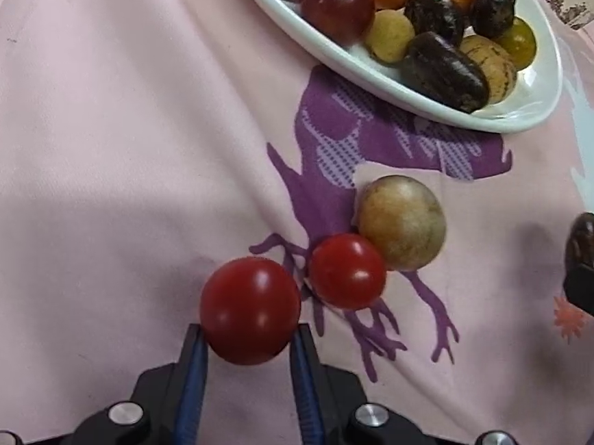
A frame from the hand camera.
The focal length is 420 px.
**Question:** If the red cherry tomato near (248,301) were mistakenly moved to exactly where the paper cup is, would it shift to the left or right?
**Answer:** right

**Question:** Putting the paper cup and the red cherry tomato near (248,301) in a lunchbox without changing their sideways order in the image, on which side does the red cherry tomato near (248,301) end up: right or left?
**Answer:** left

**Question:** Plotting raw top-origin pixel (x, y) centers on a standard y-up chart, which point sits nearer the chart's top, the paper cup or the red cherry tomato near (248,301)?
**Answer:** the red cherry tomato

